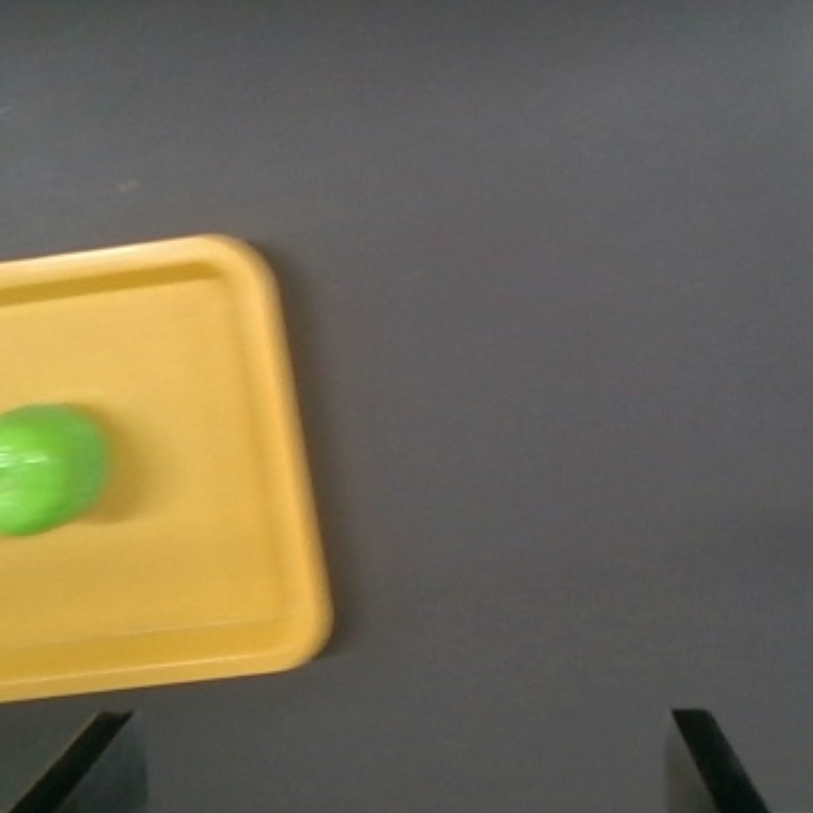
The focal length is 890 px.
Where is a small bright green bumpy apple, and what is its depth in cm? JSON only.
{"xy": [30, 472], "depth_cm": 48.0}
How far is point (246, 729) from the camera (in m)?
0.578
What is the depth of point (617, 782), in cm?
58.4
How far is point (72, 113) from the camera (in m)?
0.502
